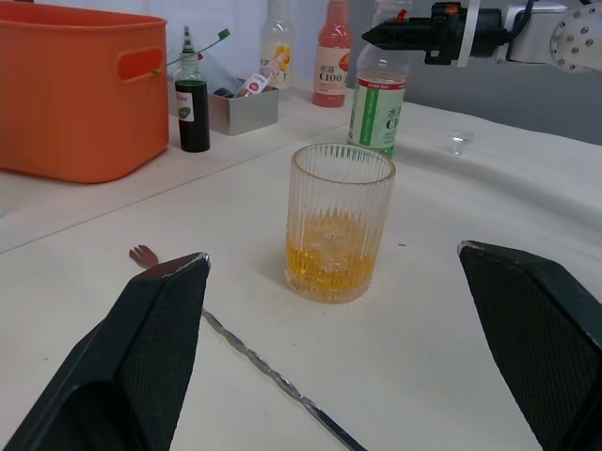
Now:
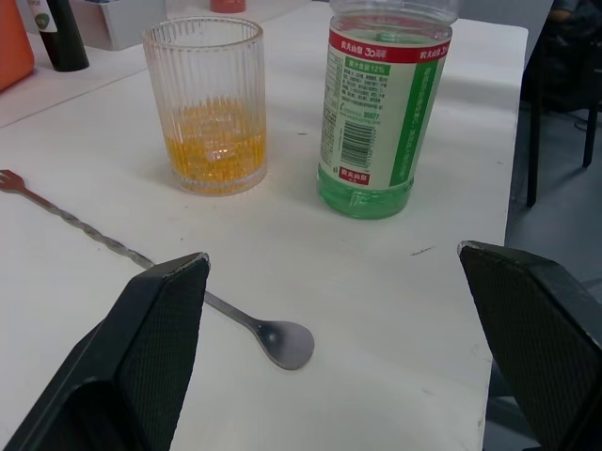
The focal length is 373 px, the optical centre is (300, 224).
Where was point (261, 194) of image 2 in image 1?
[365, 306]
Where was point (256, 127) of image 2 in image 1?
[372, 244]
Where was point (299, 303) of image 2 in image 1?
[407, 437]
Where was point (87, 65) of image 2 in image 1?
[208, 148]
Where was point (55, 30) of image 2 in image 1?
[192, 120]
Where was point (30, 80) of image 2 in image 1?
[162, 157]
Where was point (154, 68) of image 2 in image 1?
[295, 188]
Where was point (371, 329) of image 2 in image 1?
out of view
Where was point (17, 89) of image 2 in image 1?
[152, 165]
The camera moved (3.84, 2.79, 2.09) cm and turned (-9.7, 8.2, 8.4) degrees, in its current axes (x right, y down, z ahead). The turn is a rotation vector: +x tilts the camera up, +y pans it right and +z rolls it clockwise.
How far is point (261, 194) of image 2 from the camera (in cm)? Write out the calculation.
Same point in image 1: (365, 306)
Lens distortion: small
With the camera's turn undone = (365, 306) rotated by (9.7, -8.2, -8.4) degrees = (317, 235)
Shift in x = 317 - 261 = 56 px
Pixels from centre = 317 - 300 = 17 px
Depth = (focal length * move right - pixels from centre * move ahead) / shift = (373 * 3.84 - 17 * 2.09) / 56 = (1432.32 - 35.53) / 56 = 1396.79 / 56 = 24.9 cm
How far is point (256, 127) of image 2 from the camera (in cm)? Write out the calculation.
Same point in image 1: (372, 244)
Lens distortion: small
With the camera's turn undone = (372, 244) rotated by (9.7, -8.2, -8.4) degrees = (316, 174)
Shift in x = 316 - 256 = 60 px
Pixels from centre = 316 - 300 = 16 px
Depth = (focal length * move right - pixels from centre * move ahead) / shift = (373 * 3.84 - 16 * 2.09) / 60 = (1432.32 - 33.44) / 60 = 1398.88 / 60 = 23.3 cm
